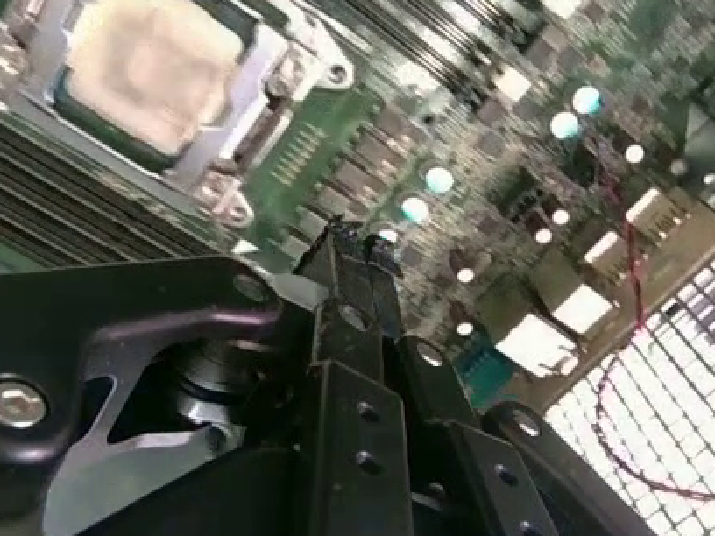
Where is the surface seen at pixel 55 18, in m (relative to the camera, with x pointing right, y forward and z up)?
(-0.085, 0.192, 0.070)

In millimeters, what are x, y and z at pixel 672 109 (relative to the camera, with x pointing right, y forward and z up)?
(99, 229, 50)

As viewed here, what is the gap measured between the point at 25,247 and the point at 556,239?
7.16 inches

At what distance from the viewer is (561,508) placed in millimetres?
103

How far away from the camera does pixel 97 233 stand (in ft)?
0.751

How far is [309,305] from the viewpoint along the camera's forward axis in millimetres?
125

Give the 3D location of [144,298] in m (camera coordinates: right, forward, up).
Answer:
(-0.029, 0.093, -0.004)

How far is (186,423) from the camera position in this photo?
4.08 inches

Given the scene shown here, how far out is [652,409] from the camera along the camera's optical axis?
0.202m

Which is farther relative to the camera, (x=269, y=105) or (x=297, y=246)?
(x=297, y=246)

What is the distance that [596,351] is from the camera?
23.0 centimetres

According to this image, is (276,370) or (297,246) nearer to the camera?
(276,370)

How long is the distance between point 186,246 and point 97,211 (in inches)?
1.24

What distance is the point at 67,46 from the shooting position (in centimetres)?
19.5

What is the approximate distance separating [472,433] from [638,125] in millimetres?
165

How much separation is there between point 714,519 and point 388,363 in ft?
0.336

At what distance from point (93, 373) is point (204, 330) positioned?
0.019m

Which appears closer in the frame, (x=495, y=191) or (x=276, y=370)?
(x=276, y=370)

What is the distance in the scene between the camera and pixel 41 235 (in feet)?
0.746

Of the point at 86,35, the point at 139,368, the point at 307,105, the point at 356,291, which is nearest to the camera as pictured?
the point at 139,368

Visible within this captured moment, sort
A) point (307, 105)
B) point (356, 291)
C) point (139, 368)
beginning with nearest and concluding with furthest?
point (139, 368) → point (356, 291) → point (307, 105)

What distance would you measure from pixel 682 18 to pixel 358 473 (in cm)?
19.4

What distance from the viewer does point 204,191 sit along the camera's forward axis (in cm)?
22.1
